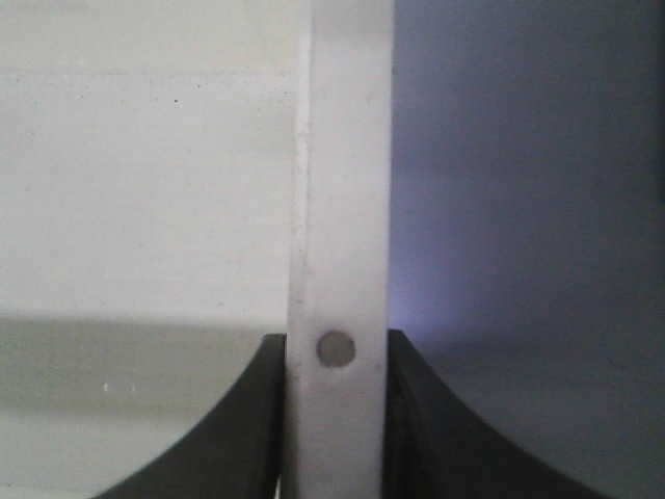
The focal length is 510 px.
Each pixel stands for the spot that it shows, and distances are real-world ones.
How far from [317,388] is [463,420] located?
0.082ft

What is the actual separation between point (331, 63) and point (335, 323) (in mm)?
48

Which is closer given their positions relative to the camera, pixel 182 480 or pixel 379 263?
pixel 182 480

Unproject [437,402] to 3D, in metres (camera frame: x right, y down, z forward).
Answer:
(0.018, 0.029, 0.089)

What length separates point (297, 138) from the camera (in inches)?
3.72

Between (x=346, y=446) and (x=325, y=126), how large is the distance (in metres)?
0.057

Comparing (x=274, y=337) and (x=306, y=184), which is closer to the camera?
(x=306, y=184)

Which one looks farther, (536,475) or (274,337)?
(274,337)

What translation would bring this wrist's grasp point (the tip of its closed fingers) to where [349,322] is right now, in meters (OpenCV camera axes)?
(0.003, -0.014, -0.029)

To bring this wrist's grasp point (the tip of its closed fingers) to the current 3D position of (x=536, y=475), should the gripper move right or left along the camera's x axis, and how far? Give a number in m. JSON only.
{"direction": "right", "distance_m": 0.026}

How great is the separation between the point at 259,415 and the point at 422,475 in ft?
0.090

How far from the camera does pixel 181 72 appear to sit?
327mm

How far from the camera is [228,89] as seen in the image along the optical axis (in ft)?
1.065

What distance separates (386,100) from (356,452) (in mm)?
63

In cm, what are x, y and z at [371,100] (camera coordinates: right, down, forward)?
(0.7, -2.5, 9.5)

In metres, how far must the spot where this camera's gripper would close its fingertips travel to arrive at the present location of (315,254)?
0.039

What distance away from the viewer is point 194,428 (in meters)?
0.082

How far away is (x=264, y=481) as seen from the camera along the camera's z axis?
8.0cm

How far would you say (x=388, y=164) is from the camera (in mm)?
95

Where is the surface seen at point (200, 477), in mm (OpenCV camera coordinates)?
(-17, 32, 68)

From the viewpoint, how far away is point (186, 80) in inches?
13.04

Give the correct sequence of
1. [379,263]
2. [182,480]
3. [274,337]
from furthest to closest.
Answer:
[274,337], [379,263], [182,480]

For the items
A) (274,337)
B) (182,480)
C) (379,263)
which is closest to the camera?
(182,480)

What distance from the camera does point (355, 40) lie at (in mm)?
96

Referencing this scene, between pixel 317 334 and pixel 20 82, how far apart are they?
35.5 centimetres

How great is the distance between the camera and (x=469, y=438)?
7.8cm
